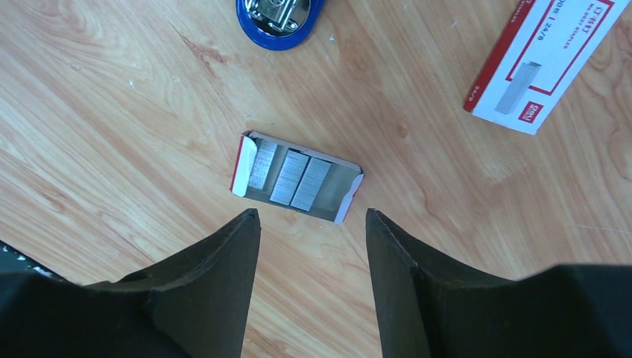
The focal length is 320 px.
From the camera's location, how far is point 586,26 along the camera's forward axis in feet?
0.466

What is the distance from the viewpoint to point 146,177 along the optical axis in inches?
7.71

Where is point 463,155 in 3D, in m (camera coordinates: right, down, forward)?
(0.090, -0.013, 0.190)

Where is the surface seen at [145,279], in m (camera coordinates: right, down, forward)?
(-0.036, 0.022, 0.068)

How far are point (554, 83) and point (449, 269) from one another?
0.134 metres

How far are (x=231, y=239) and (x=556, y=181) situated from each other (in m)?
0.204

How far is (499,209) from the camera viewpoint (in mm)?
210

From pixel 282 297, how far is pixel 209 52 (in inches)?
7.25

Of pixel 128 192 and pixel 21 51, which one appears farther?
pixel 128 192

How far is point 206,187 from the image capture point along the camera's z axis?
0.200 metres

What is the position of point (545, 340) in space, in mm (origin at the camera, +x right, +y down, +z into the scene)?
(28, 19, 38)

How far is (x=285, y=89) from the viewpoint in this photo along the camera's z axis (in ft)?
0.555

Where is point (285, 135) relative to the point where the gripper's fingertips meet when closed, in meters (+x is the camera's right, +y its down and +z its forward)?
(-0.010, -0.042, 0.033)

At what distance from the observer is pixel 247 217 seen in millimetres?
127

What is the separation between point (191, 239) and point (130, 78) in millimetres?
110

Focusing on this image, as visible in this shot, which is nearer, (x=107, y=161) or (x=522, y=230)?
(x=107, y=161)

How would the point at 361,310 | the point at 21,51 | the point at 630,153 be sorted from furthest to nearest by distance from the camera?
the point at 361,310 > the point at 630,153 > the point at 21,51

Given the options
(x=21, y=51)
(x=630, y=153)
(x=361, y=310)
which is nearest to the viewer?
(x=21, y=51)

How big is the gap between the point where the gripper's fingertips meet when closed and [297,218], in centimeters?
6.4

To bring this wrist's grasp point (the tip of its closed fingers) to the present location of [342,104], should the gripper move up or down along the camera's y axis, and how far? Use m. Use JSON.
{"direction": "up", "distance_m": 0.058}

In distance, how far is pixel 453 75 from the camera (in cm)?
16.6

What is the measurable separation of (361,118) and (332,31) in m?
0.048

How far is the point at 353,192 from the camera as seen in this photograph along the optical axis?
19.0 centimetres

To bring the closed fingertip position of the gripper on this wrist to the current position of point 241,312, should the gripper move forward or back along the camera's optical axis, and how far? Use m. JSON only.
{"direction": "back", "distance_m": 0.037}

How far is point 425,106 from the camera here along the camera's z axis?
174 millimetres

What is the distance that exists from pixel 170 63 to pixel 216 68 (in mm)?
23

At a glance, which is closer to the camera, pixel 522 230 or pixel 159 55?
pixel 159 55
